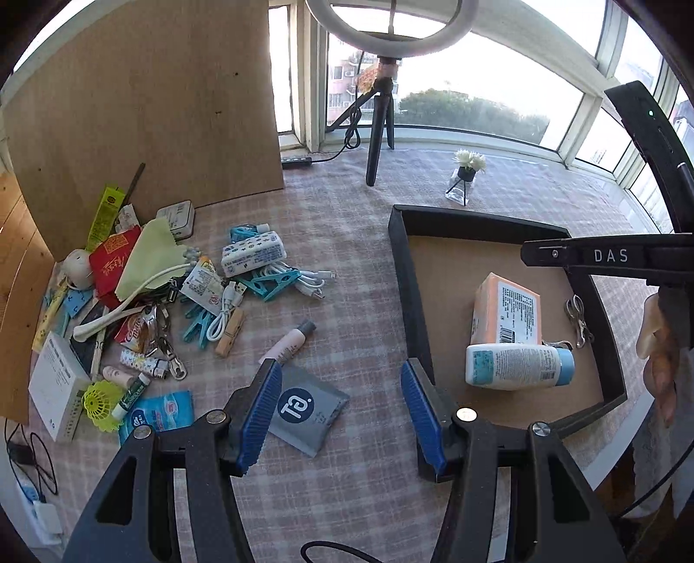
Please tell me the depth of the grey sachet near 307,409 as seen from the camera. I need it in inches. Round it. approximately 9 inches
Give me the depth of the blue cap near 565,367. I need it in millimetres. approximately 198 millimetres
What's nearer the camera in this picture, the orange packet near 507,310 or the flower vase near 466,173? the orange packet
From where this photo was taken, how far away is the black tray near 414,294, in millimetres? approximately 267 millimetres
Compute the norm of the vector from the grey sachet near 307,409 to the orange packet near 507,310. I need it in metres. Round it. approximately 0.24 metres
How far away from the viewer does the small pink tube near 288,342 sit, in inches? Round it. approximately 10 inches
